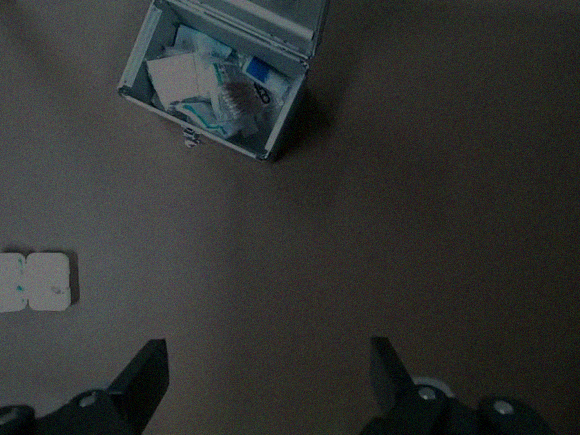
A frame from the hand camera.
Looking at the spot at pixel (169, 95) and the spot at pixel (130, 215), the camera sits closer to the spot at pixel (169, 95).
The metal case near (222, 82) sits 57.3 centimetres from the camera.
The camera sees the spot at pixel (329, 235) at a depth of 65.0 centimetres.
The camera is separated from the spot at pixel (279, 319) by 66.7 centimetres.
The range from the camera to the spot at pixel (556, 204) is 63.5 centimetres.
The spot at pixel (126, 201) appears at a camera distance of 65.3 centimetres.
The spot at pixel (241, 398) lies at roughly 68.4 centimetres from the camera.
